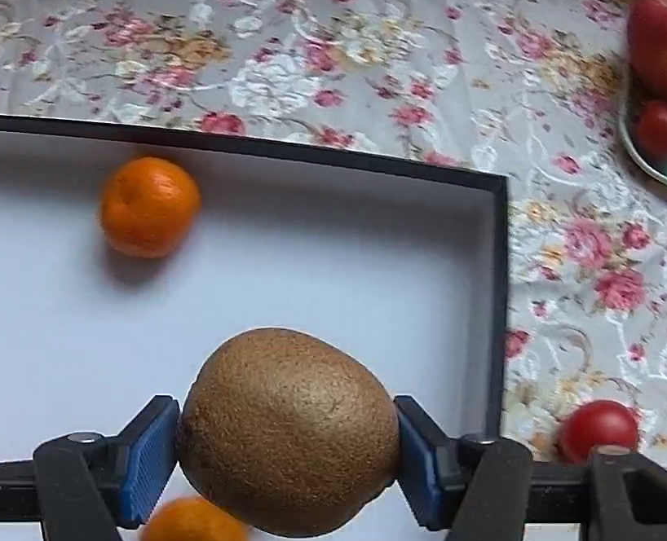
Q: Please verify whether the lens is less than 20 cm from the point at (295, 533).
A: yes
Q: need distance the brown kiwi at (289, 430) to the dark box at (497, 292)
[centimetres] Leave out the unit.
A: 13.9
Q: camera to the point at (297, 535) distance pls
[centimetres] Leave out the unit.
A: 12.8
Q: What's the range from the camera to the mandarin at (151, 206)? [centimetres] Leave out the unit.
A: 23.3
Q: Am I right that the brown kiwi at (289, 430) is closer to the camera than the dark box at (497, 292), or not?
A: yes
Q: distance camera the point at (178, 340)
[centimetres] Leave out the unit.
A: 25.0
